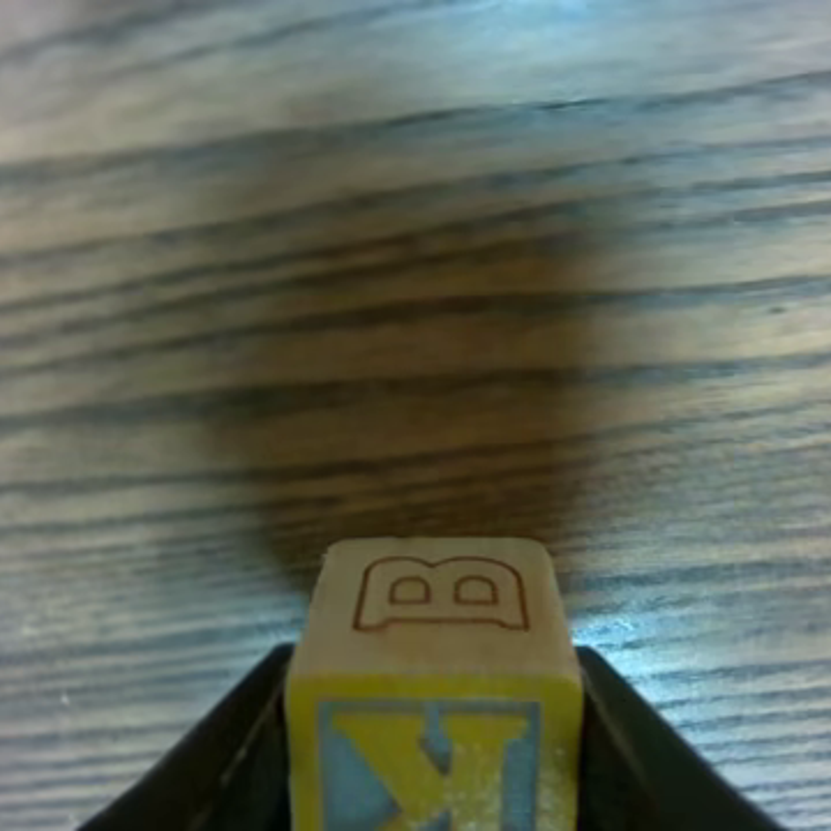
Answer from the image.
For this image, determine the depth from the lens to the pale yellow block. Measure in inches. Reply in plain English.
It's roughly 2.9 inches from the lens.
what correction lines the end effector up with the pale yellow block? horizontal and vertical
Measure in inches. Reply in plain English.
0.0 inches right and 0.6 inches up.
